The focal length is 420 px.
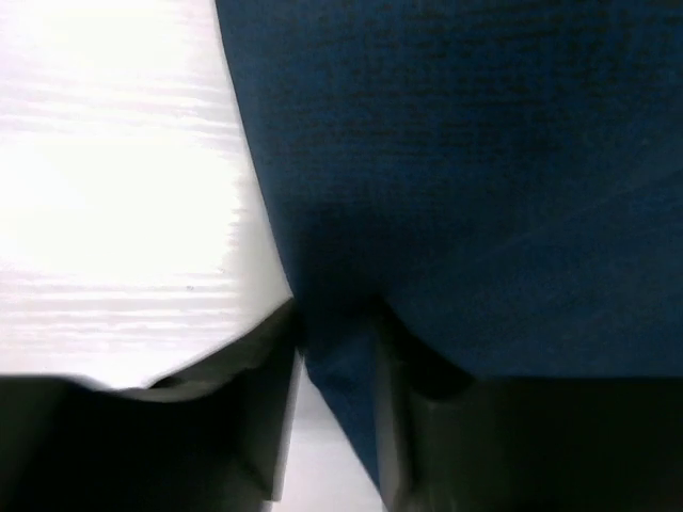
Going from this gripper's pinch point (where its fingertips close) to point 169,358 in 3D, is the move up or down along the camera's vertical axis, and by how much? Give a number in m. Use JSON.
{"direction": "down", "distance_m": 0.018}

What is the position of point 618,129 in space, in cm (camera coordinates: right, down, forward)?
(8.0, -3.7, 12.3)

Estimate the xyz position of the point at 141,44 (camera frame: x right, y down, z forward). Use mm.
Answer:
(-63, -63, 125)

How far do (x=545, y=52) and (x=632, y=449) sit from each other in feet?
0.37

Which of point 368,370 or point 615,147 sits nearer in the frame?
point 615,147

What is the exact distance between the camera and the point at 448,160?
0.12 m

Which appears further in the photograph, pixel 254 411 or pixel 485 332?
pixel 485 332

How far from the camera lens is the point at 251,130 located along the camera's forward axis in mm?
128

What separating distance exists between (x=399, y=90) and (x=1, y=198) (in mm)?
127

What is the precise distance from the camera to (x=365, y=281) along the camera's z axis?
13.8 centimetres

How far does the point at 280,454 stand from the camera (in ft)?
0.33

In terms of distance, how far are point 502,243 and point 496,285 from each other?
0.050ft

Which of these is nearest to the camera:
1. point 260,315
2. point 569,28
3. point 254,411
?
point 254,411

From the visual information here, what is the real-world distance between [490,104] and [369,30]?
3.9 centimetres

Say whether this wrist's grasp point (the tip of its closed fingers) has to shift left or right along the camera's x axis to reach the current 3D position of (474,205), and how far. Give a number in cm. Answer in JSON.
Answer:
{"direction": "right", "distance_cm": 4.4}

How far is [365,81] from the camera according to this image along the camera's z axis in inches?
4.52

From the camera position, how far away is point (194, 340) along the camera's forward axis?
0.480 ft

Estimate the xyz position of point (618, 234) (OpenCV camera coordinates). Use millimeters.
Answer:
(92, -6, 142)

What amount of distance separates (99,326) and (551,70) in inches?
6.39

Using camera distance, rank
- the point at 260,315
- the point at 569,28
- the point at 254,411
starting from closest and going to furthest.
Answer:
the point at 254,411 → the point at 569,28 → the point at 260,315

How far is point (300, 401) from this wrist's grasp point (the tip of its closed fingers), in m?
0.04

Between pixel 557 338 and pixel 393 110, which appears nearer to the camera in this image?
pixel 393 110

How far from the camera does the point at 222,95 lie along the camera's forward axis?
13.1cm

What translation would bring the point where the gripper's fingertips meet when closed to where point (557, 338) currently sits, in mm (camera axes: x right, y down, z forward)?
(84, 13, 8)

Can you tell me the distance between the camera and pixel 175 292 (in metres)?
0.14

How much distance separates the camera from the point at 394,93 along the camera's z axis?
0.381 ft

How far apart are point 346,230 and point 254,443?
2.77 inches
